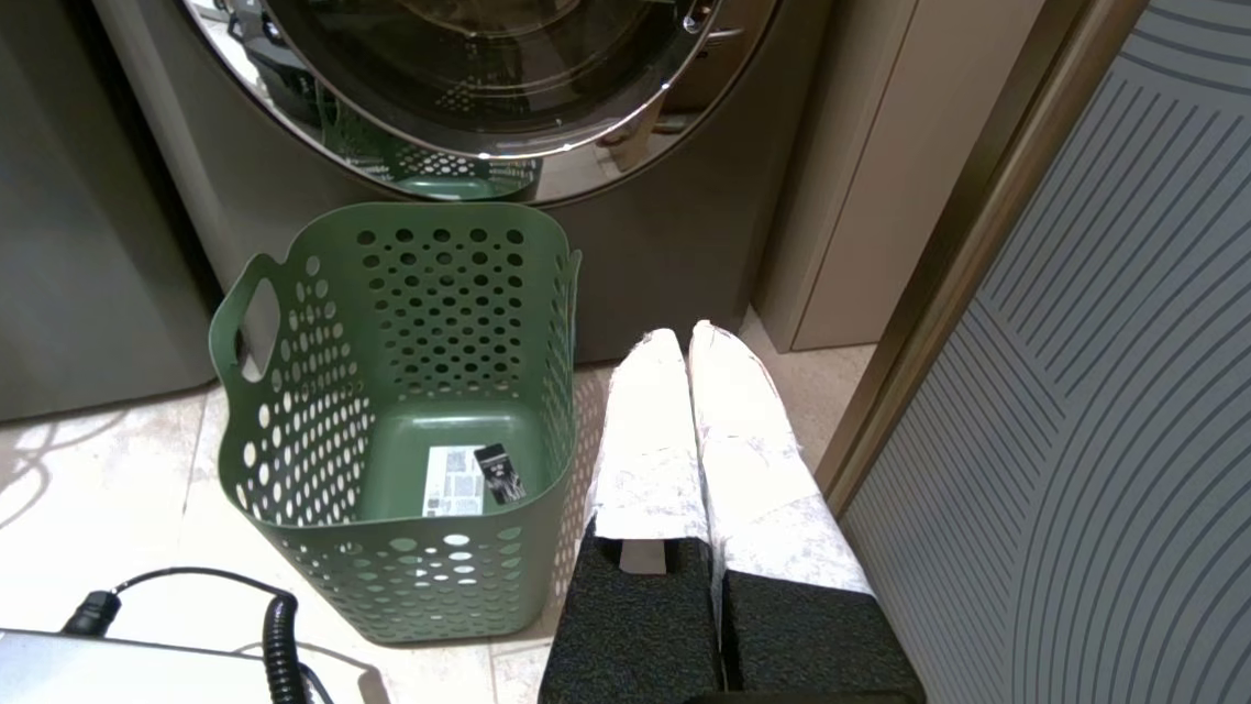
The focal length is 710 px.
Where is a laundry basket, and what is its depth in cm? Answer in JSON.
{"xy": [417, 377], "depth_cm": 89.3}
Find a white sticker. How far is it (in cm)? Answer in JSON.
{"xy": [451, 476], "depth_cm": 87.4}
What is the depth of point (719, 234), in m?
0.894
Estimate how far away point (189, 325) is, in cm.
84.9
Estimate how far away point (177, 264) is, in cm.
79.5
